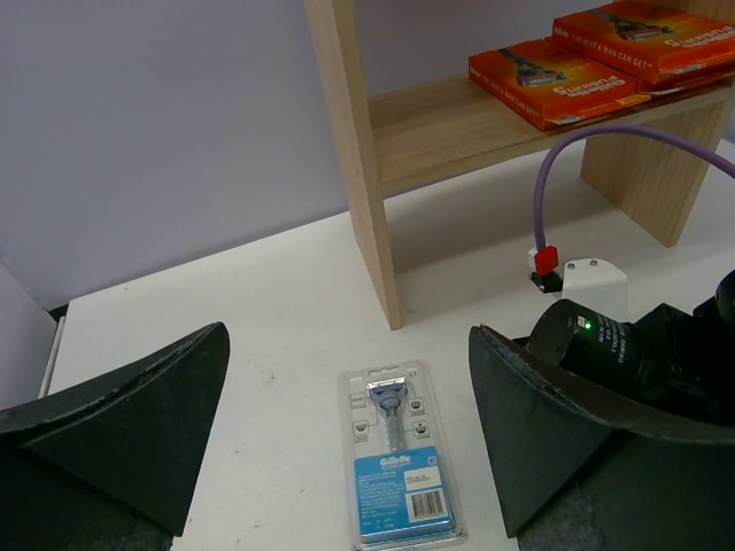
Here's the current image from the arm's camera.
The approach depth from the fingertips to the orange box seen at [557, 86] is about 36.3 centimeters.
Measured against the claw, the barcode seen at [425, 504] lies right.
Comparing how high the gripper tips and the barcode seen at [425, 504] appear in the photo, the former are higher.
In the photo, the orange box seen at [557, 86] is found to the right of the gripper.
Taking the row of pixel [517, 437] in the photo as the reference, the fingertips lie above it.
